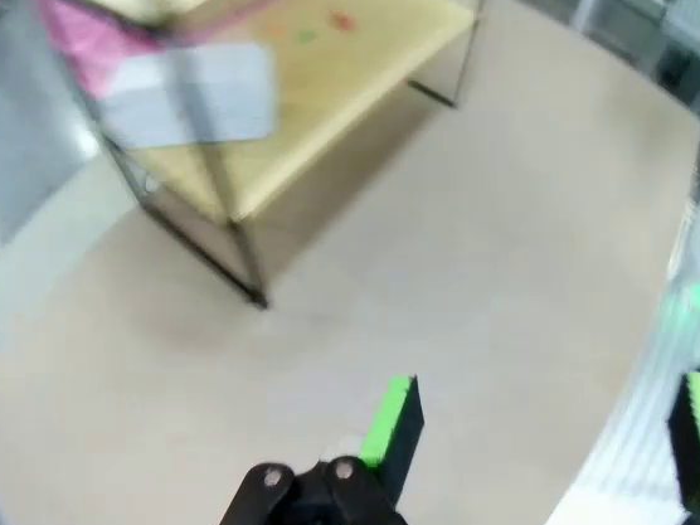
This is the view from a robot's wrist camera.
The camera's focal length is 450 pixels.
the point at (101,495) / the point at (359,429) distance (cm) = 26.6
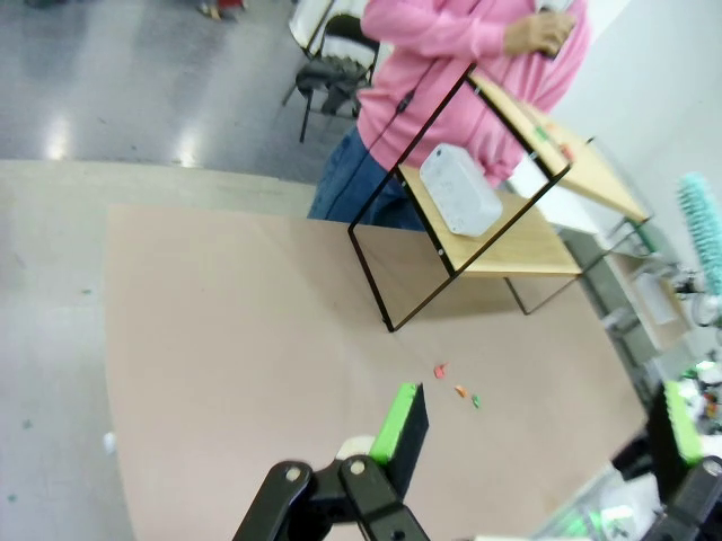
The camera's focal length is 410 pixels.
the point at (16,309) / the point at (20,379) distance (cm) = 24.6
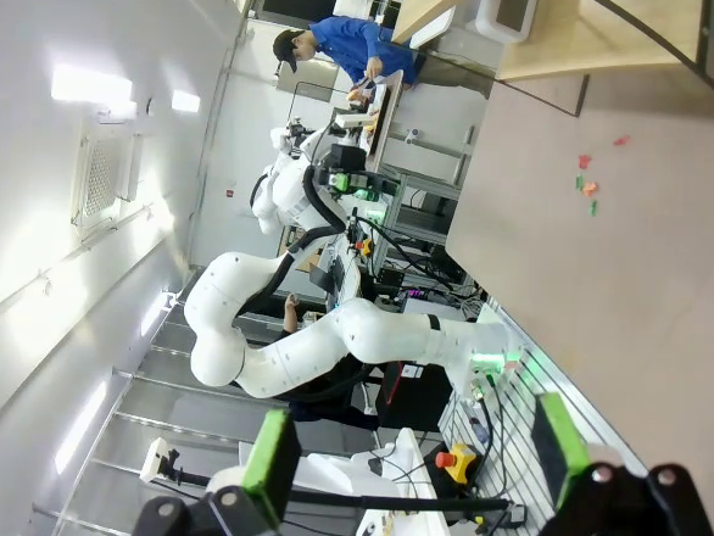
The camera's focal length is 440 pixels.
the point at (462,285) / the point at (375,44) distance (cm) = 139.6
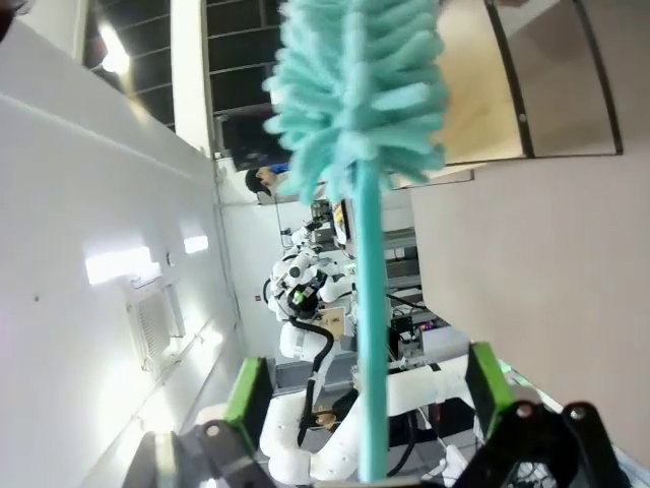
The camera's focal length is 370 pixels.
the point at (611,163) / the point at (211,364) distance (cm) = 453.0
